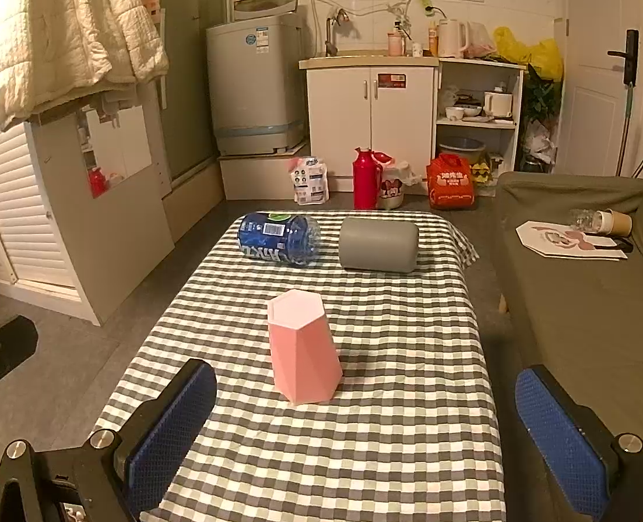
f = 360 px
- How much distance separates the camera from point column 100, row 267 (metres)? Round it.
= 1.23
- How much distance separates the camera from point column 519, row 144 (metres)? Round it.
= 1.88
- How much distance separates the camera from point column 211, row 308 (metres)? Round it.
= 0.46
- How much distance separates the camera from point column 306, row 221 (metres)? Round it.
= 0.51
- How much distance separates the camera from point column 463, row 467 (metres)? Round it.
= 0.24
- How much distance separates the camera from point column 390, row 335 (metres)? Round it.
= 0.39
